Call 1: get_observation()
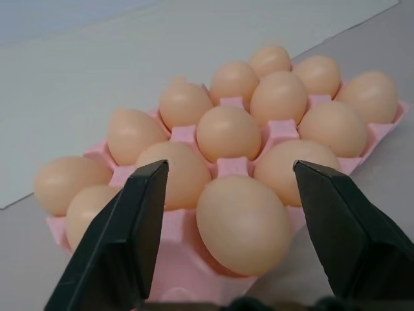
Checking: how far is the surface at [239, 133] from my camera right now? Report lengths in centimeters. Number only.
16.3
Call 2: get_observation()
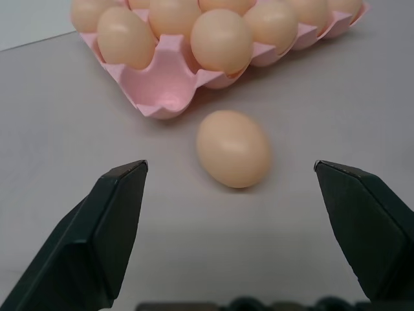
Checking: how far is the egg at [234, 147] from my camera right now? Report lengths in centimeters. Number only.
13.3
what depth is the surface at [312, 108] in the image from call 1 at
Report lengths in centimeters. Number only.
16.8
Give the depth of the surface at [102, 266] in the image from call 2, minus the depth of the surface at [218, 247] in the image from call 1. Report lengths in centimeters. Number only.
-5.0
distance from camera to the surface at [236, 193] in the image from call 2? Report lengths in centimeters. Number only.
14.9
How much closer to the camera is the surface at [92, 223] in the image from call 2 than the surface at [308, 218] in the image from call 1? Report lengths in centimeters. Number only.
3.3
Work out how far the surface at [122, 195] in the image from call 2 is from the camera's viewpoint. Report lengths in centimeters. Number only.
7.4
